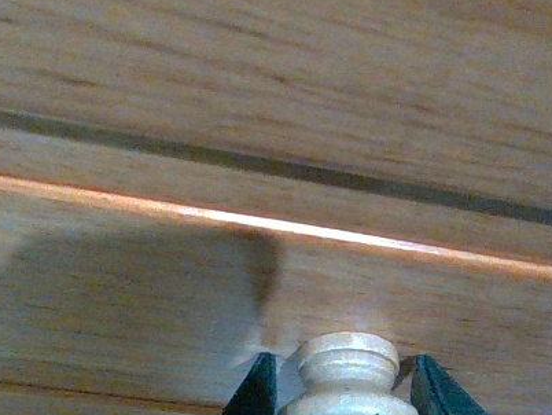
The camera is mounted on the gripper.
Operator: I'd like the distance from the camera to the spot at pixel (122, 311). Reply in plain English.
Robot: Along the camera's viewing axis, the spot at pixel (122, 311) is 3.4 inches out.
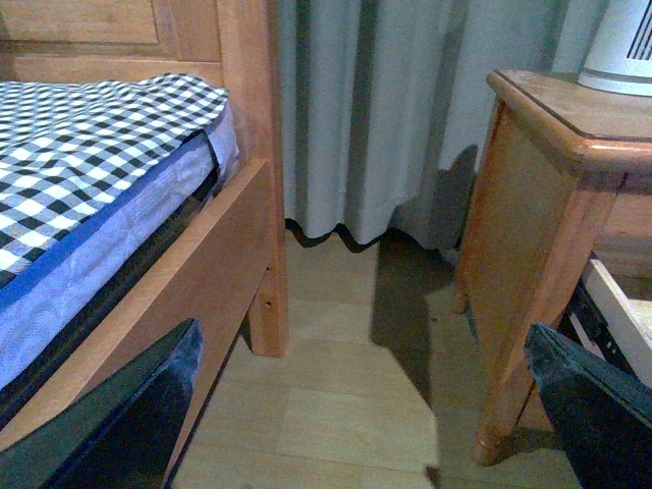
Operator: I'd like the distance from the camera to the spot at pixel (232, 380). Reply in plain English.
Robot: Along the camera's viewing axis, the spot at pixel (232, 380) is 28.3 inches out.
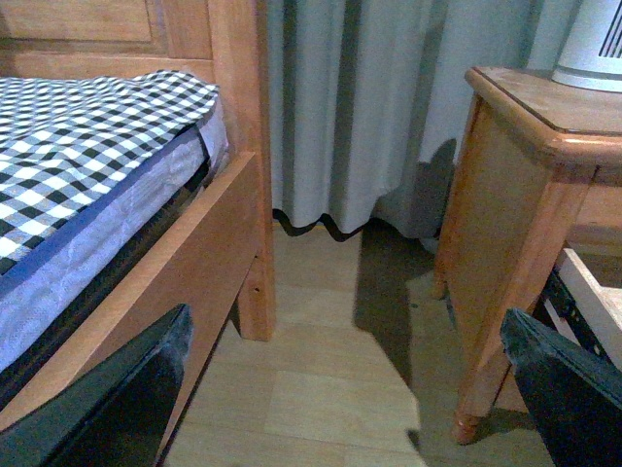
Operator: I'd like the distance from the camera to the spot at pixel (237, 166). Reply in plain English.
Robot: Along the camera's viewing axis, the spot at pixel (237, 166) is 19.4 inches out.
